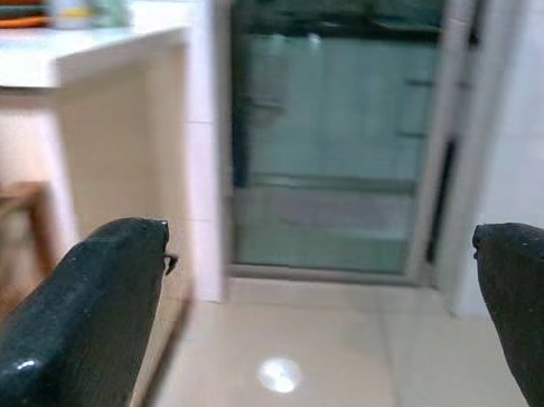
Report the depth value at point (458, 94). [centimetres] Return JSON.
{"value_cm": 112.0}

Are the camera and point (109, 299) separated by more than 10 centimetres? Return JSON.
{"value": false}

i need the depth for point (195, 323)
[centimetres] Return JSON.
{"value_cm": 121.8}

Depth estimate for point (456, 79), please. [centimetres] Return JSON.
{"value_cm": 110.2}

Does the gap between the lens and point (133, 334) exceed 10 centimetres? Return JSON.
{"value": false}

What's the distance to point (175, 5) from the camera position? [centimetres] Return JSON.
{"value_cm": 99.4}

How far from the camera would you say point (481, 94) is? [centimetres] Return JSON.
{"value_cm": 106.7}

